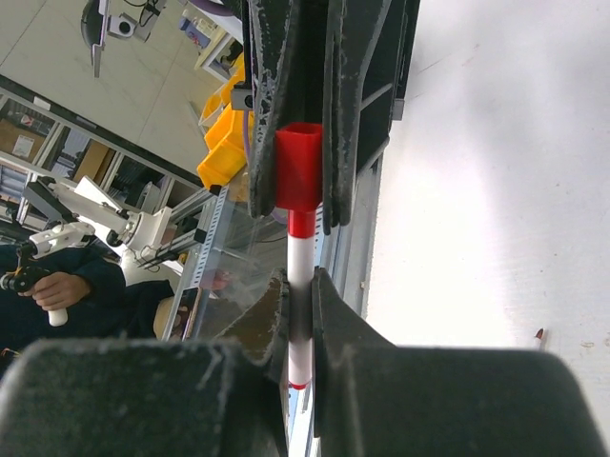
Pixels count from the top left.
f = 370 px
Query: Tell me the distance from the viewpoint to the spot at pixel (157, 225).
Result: 40.2 inches.
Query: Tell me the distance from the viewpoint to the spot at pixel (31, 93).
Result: 86.1 inches.
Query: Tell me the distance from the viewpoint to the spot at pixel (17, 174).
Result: 99.3 inches.
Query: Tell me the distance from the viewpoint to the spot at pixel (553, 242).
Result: 10.8 inches.
